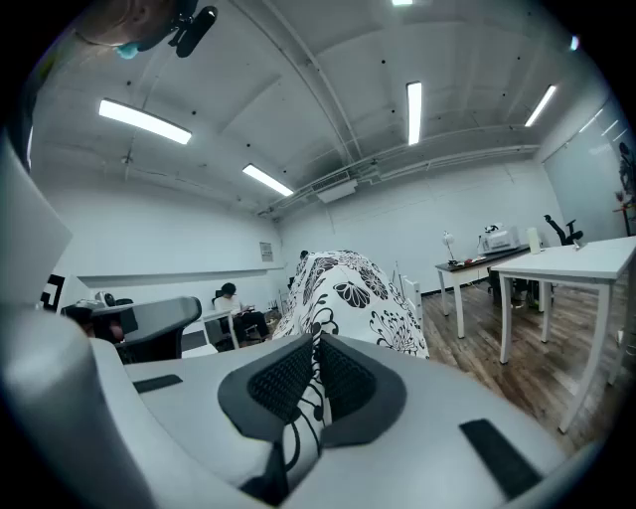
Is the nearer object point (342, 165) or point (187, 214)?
point (187, 214)

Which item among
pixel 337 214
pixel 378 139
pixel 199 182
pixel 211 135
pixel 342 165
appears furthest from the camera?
pixel 337 214

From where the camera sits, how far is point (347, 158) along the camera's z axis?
9.673 ft

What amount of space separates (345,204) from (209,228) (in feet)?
10.578

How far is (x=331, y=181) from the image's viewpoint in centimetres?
301.8

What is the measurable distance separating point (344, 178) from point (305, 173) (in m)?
0.969

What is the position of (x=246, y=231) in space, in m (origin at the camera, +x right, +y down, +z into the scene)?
(-1.792, -0.681, 3.485)

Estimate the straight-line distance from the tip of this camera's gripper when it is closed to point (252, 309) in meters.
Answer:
2.955

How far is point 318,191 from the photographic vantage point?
3.244 metres

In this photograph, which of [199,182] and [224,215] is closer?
[199,182]

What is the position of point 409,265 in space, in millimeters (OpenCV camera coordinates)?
(2052, 168, 3076)

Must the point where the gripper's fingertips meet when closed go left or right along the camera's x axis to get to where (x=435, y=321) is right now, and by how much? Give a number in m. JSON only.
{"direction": "right", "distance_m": 1.635}

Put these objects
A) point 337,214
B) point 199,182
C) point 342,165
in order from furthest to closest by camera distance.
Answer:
point 337,214, point 342,165, point 199,182

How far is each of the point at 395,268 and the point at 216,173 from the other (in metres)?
4.296

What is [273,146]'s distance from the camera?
2283 millimetres

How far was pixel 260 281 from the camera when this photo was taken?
361.7 cm

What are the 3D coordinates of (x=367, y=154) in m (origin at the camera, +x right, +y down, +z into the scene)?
(1.158, -2.498, 3.084)

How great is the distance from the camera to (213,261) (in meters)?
2.604

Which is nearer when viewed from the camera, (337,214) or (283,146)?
(283,146)

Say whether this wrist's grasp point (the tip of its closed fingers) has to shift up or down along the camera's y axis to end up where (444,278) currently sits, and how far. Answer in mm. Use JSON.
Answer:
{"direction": "down", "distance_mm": 395}

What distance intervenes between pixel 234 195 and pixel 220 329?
2776mm

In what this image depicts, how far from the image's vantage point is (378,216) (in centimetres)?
338.9

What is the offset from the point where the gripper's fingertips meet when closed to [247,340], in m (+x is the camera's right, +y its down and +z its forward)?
(-1.292, 1.448, 2.286)

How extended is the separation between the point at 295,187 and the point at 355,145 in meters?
1.783

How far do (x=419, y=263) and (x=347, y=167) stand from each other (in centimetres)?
257.4

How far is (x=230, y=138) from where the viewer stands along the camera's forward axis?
180.9cm

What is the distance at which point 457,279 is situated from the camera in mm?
1131
